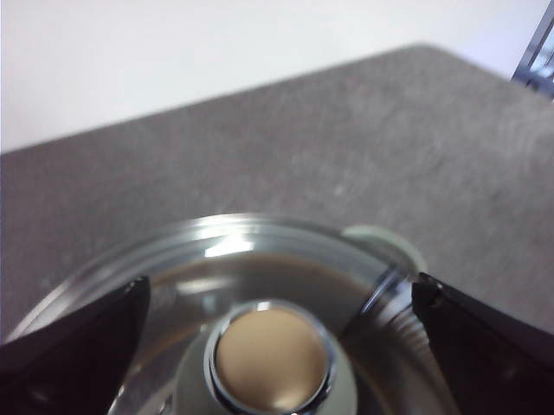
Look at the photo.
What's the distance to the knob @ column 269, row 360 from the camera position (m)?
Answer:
0.145 meters
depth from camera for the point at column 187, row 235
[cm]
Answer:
25.5 centimeters
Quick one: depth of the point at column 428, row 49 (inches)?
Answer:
34.5 inches
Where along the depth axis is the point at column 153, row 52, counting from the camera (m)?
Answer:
0.539 meters
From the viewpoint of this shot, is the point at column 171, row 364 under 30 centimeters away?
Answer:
yes
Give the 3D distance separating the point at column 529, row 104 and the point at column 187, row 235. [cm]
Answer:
72.8 centimeters
